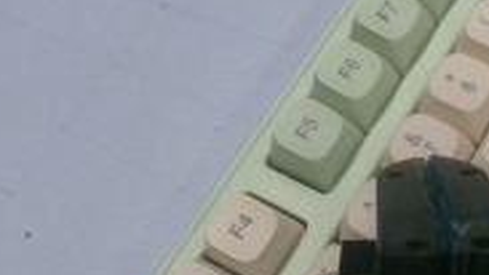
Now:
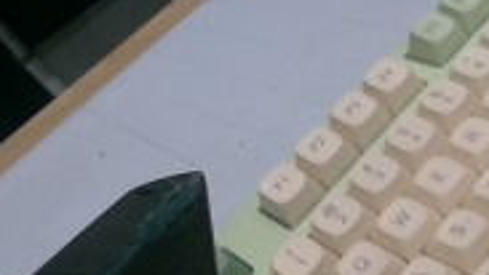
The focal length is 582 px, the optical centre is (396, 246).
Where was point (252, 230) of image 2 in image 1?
out of view
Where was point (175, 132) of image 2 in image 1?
out of view
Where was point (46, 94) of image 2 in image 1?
out of view
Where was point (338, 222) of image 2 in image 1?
out of view
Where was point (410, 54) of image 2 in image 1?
[274, 161]
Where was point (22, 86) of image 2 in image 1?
out of view
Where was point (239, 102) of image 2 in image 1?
[11, 150]
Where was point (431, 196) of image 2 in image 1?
out of view
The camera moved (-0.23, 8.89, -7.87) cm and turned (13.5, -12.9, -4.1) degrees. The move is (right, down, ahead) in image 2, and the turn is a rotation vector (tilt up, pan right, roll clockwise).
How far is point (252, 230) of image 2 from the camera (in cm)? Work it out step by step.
Same point in image 1: out of view, so can't triangulate
Depth by eye ≈ 20.1 cm
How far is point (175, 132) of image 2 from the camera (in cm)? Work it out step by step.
Same point in image 1: out of view, so can't triangulate
Depth by eye ≈ 32.4 cm
